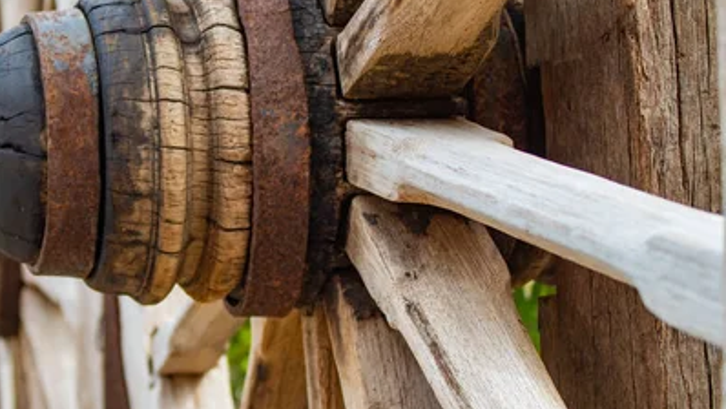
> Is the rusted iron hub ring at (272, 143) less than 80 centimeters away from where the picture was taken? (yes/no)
no
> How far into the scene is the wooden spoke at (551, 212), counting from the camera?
~104 centimeters
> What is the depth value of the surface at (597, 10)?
~117 centimeters
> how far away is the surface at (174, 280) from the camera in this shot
~124 centimeters
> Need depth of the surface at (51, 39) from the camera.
~122 centimeters
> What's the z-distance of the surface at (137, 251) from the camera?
~122 centimeters
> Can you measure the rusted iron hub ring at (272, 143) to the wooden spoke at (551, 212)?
~21 centimeters
